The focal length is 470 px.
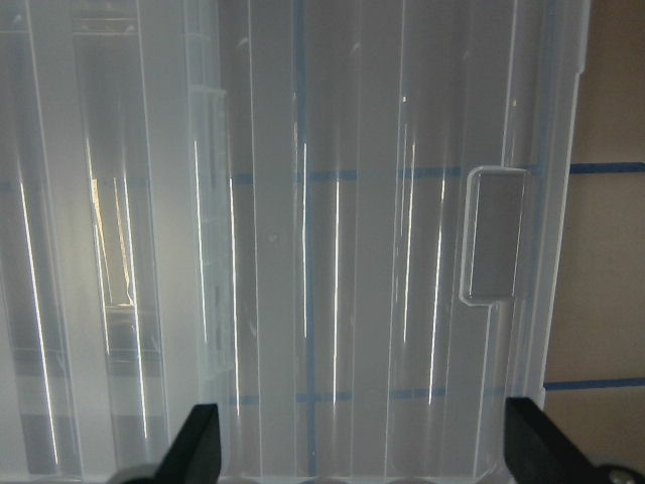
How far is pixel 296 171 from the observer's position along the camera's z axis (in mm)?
453

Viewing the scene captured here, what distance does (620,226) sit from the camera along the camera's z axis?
48.0 cm

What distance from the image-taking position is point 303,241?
468 millimetres

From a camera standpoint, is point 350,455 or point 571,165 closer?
point 571,165

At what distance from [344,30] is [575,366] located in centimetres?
42.7

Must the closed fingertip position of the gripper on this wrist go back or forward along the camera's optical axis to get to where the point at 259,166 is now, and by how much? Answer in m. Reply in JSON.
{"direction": "forward", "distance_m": 0.291}

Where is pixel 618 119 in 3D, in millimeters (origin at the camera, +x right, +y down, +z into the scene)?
(287, -120, 456)

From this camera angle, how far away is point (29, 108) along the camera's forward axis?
0.418 metres

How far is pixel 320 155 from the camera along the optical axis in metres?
0.451

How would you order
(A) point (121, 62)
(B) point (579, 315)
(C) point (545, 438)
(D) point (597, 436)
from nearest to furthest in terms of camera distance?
(C) point (545, 438) < (A) point (121, 62) < (B) point (579, 315) < (D) point (597, 436)

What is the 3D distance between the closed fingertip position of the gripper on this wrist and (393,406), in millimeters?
380

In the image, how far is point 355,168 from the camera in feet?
1.494

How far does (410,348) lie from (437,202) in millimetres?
158

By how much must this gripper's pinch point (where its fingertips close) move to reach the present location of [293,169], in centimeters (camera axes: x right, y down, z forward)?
(-4.2, -12.7, 29.2)

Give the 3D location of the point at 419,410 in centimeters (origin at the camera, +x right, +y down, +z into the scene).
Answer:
(10.5, 18.6, 51.6)

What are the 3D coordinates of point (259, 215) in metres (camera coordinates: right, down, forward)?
(-0.064, -0.026, 0.461)

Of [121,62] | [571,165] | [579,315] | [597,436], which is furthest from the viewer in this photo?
[597,436]

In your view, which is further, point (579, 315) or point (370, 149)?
point (579, 315)

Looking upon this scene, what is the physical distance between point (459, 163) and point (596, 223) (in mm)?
158

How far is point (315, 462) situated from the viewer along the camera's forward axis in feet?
1.721

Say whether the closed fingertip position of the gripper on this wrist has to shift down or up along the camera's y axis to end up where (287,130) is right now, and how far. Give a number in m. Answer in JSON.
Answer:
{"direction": "up", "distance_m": 0.163}

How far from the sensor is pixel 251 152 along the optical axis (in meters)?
0.447

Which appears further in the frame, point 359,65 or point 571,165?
point 571,165

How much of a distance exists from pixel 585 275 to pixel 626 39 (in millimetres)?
232

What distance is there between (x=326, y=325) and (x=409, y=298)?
91 millimetres

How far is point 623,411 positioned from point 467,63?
424 mm

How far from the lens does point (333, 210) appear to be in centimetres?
46.3
